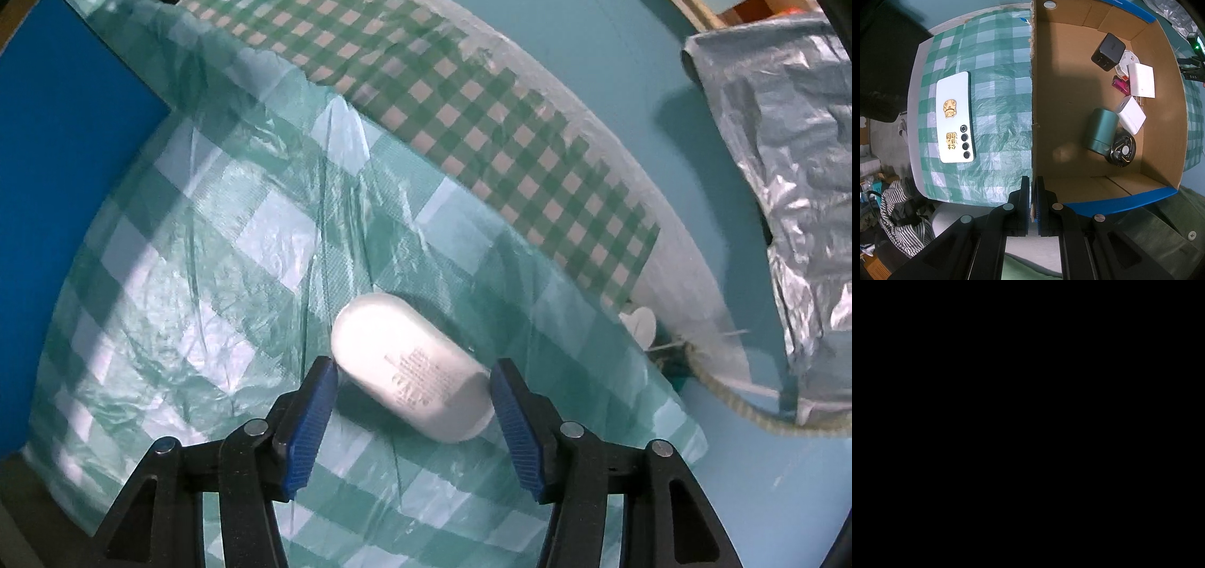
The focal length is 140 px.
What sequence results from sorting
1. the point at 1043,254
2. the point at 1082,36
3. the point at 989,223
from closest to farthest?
the point at 989,223, the point at 1082,36, the point at 1043,254

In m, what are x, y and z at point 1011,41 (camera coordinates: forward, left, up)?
(0.201, 0.038, 0.181)

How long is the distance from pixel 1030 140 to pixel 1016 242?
1.813 feet

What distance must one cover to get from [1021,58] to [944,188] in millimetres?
287

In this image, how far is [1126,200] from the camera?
4.65 inches

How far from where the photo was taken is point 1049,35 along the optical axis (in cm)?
19.7

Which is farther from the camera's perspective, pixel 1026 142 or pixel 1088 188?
pixel 1026 142

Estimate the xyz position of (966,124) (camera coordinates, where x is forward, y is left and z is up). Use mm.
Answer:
(208, 110, 27)

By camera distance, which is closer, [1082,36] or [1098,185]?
[1098,185]

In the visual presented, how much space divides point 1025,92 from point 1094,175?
0.18 metres

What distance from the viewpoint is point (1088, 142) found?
0.594 feet

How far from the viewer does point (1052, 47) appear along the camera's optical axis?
0.653 feet

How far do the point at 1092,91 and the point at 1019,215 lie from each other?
8.35 inches

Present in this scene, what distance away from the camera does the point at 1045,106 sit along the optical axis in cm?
20.7

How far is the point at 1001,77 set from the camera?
0.21 metres

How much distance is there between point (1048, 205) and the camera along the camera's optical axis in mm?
84

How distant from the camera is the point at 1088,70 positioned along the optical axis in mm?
202

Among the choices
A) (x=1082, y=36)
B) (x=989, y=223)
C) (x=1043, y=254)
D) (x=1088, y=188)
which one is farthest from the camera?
(x=1043, y=254)

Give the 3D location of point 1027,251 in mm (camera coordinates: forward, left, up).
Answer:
(497, 23, -537)

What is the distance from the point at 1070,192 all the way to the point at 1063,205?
3.46 inches

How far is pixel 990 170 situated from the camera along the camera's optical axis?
0.22m

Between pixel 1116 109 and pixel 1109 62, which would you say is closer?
pixel 1109 62

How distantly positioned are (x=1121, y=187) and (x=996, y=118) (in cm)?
21.9
